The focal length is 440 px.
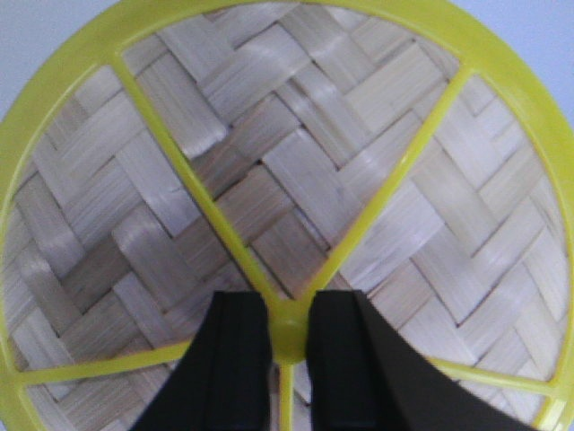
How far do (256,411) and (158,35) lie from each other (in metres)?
0.113

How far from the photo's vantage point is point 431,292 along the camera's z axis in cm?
13.1

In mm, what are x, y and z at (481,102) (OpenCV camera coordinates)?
(62, -32, 140)

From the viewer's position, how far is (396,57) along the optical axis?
5.47 inches

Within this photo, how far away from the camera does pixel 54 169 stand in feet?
0.448

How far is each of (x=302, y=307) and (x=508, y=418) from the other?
0.063m

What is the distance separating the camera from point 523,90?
0.465ft

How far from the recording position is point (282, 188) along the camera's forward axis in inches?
5.01

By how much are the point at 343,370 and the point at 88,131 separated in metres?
0.103

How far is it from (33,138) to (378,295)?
11.6cm

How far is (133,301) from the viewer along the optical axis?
0.129 metres

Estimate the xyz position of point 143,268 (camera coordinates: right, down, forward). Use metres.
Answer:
(-0.041, 0.018, 0.130)

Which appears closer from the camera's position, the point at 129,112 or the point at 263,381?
the point at 263,381

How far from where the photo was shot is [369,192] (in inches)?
5.10

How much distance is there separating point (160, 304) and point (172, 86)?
0.065m

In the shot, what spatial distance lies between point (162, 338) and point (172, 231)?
0.031 metres

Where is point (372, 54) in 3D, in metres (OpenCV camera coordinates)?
(0.028, -0.047, 0.138)

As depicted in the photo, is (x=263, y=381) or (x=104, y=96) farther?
(x=104, y=96)

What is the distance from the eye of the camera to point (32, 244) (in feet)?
0.449

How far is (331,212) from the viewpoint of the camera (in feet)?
0.419
